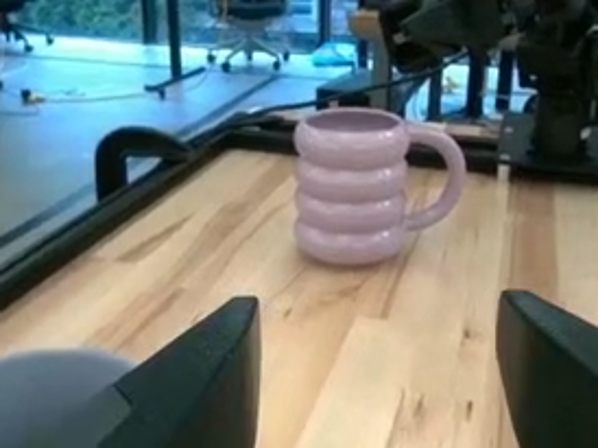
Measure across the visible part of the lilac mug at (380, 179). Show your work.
Real span ≈ 11.5 cm
Edges: (380, 112), (380, 258)
Span in the image = 258 - 112 = 146 px
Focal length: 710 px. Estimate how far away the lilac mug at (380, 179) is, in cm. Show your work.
Distance from the camera = focal length · real span / span in the image = 710 · 11.5 / 146 = 55.9 cm
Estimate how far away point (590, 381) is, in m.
0.076
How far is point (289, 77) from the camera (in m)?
4.536
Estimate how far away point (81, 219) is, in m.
0.584
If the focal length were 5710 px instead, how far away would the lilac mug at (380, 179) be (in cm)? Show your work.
Distance from the camera = focal length · real span / span in the image = 5710 · 11.5 / 146 = 449.8 cm
